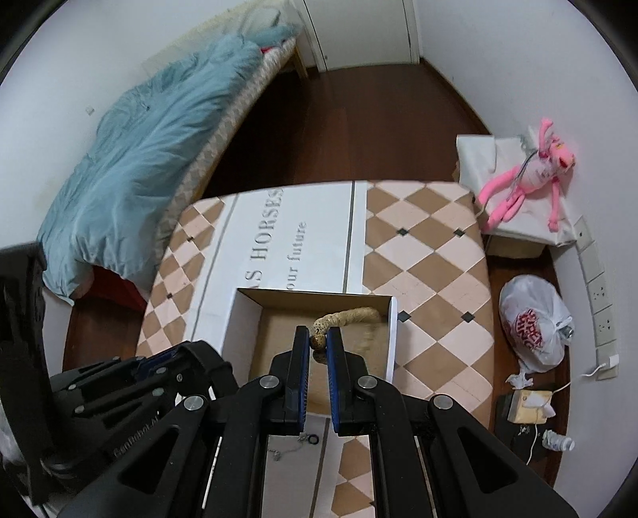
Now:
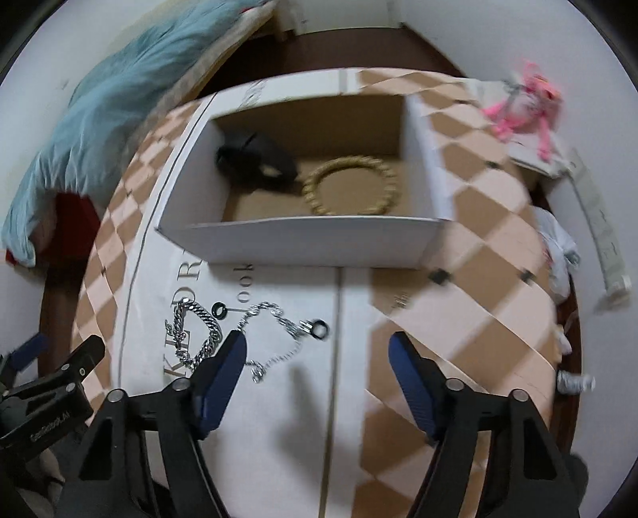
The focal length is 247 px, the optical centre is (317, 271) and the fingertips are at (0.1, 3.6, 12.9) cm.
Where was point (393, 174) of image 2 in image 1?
[377, 330]
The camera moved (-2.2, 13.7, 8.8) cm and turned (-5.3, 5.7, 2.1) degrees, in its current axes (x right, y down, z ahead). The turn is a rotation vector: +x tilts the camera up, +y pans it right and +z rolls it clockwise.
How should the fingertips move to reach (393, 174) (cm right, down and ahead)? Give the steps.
Same point in image 1: (377, 330)
Lens distortion: too large to triangulate
Depth ≈ 19.6 cm
Right of the camera ≈ 6.6 cm
Down from the camera ≈ -8.4 cm
From the fingertips = (right, down, depth) − fingertips = (6.6, -8.4, 19.6) − (0.1, 3.6, 12.9) = (6.5, -12.0, 6.7) cm
Would the fingertips close on that exact spot? no
